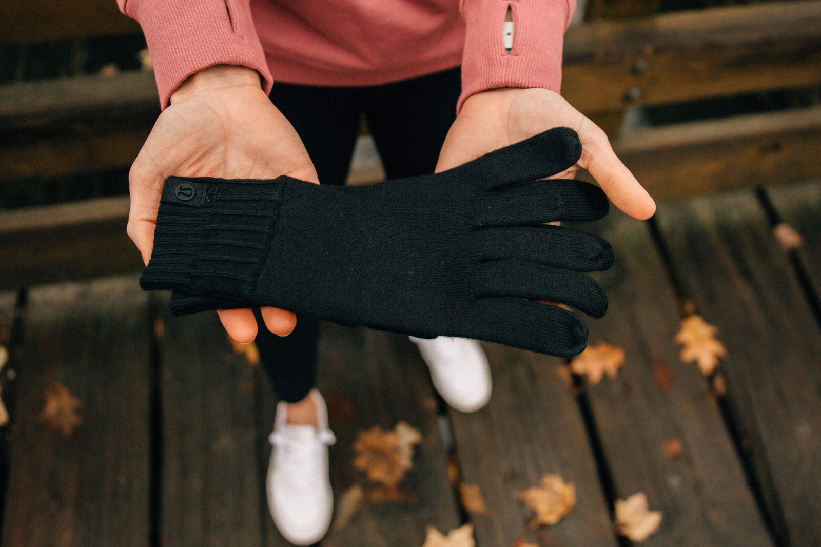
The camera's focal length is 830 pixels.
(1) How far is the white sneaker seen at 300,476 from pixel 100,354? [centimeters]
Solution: Around 36.9 centimeters.
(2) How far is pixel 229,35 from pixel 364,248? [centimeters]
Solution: Around 23.1 centimeters.
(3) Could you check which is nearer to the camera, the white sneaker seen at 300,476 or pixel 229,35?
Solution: Pixel 229,35 is in front.
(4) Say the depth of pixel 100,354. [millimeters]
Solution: 1210 millimeters, roughly.
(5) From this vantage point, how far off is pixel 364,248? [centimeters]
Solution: That's 78.9 centimeters.
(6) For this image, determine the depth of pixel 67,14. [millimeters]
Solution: About 1019 millimeters.
